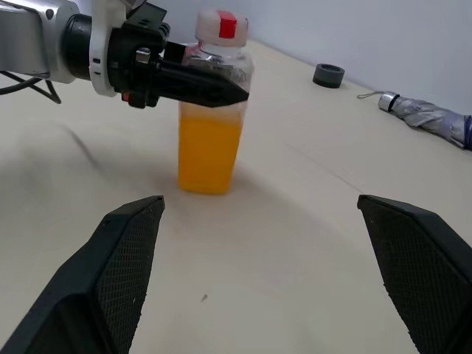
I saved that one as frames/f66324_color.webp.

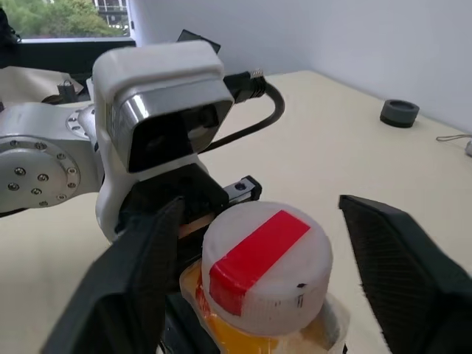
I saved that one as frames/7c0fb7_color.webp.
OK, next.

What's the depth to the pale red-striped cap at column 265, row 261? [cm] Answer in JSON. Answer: {"value_cm": 9.1}
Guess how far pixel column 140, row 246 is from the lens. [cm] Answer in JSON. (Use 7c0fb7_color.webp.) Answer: {"value_cm": 7.1}
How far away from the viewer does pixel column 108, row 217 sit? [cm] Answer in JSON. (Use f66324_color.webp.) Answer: {"value_cm": 7.7}
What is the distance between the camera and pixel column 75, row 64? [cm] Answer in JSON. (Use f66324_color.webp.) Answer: {"value_cm": 22.8}
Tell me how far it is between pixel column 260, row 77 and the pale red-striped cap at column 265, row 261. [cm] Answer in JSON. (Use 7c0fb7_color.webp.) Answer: {"value_cm": 10.4}
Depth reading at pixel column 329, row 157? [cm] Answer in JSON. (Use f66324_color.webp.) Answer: {"value_cm": 40.3}
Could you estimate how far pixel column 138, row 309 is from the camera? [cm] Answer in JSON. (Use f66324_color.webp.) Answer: {"value_cm": 7.6}
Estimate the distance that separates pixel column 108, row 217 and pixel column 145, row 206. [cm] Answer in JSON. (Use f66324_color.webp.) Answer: {"value_cm": 1.3}
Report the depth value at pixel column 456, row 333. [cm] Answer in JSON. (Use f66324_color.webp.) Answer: {"value_cm": 6.2}
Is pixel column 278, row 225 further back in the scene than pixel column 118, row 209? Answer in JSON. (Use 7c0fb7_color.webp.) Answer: {"value": false}
